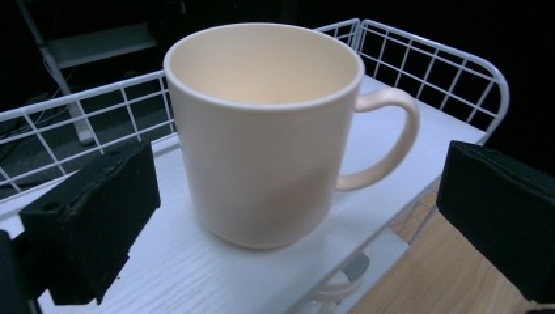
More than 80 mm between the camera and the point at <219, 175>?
Yes.
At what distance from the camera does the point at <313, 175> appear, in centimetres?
11.8
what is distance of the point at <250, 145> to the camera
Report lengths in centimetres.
9.9
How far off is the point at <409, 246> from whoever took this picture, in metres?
0.363
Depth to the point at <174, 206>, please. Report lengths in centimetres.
16.6
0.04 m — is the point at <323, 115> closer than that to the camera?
No.
